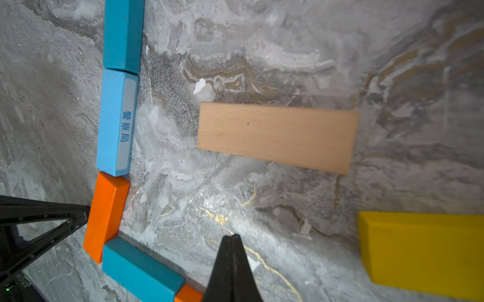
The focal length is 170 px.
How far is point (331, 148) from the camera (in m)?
0.086
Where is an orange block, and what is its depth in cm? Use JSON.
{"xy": [111, 189], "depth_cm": 15.6}
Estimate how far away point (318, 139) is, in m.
0.088
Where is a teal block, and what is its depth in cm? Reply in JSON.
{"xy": [123, 11], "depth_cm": 13.4}
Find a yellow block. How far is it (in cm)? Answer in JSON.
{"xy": [422, 252], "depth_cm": 7.7}
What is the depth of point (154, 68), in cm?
14.5
